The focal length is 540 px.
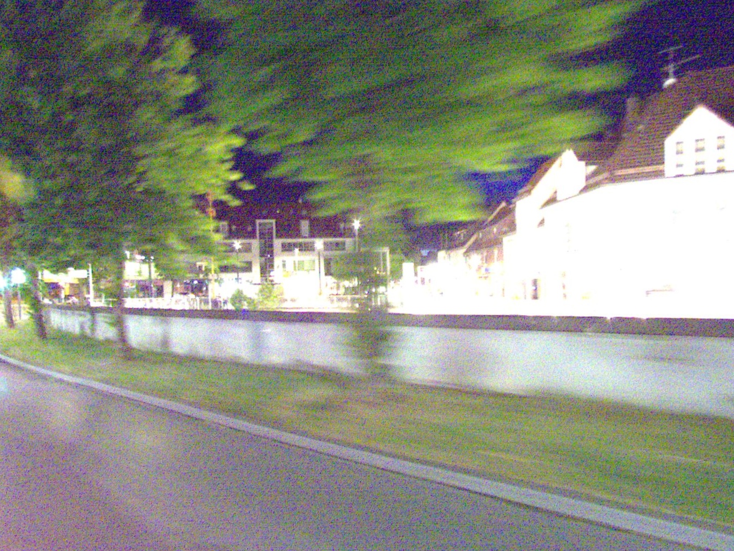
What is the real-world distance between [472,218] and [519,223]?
39381 millimetres

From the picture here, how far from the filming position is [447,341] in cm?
740

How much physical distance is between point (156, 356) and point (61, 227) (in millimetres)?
3700

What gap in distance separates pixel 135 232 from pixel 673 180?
88.1 feet

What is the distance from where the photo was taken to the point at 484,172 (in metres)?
8.04

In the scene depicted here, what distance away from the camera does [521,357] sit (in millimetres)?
6734

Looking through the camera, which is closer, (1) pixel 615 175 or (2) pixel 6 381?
(2) pixel 6 381

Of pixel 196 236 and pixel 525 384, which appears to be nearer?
pixel 525 384

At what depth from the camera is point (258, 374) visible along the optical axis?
30.7 ft

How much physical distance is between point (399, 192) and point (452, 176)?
0.79 meters

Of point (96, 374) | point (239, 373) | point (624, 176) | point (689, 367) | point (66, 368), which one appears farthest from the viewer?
point (624, 176)

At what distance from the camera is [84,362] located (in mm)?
12318

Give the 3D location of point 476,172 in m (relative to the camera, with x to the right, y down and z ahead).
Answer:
(1.58, -1.45, 8.00)

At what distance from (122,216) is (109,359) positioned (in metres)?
3.77

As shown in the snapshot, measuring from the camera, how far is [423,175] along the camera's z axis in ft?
23.2

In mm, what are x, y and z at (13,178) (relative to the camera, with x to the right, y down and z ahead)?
(-7473, -1987, 10984)

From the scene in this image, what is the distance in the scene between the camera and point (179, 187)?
10.8m

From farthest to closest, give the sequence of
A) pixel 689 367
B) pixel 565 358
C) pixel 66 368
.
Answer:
pixel 66 368 > pixel 565 358 > pixel 689 367

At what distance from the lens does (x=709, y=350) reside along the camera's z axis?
18.2ft

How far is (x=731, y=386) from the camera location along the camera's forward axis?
544 cm

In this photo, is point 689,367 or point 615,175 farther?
point 615,175

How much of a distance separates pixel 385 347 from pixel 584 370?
2285 millimetres

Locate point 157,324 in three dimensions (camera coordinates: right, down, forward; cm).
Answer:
(-521, 118, 1307)
